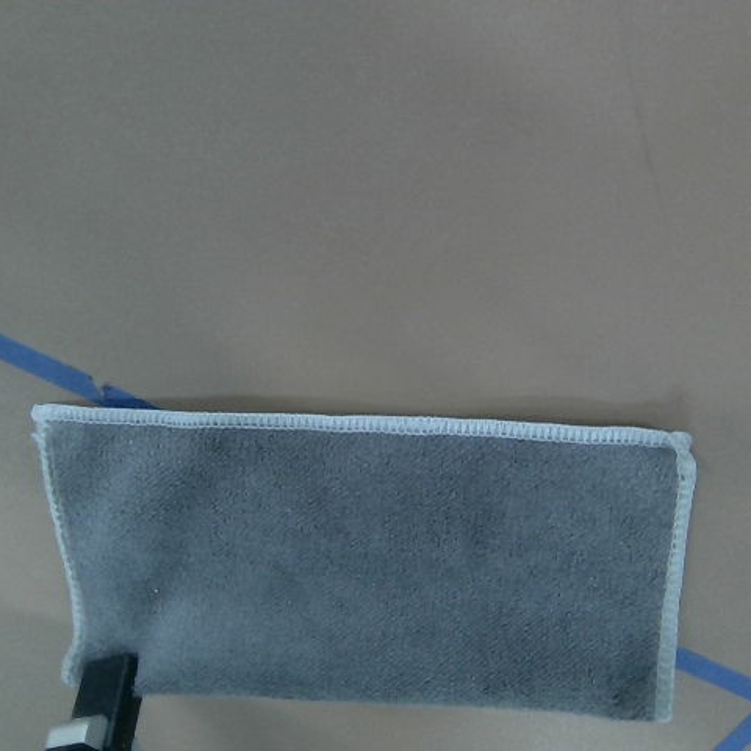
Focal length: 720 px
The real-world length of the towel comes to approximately 9.5 inches.
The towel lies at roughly 10.9 inches from the camera.
